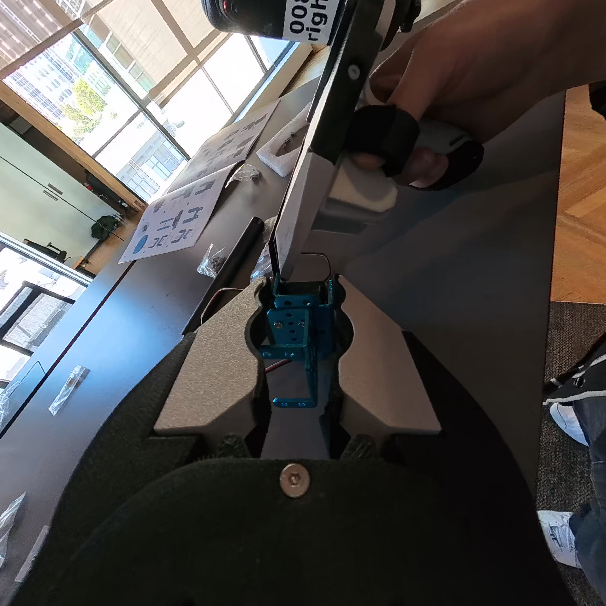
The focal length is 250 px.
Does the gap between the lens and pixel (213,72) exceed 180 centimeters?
Yep.
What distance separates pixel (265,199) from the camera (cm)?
About 33.9 centimeters.
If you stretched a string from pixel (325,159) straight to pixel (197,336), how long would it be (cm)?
About 9.9 centimeters.
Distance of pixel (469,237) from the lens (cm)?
About 16.2 centimeters.
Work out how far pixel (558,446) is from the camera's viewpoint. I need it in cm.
About 76.4 centimeters.
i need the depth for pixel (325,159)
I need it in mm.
About 121 millimeters.
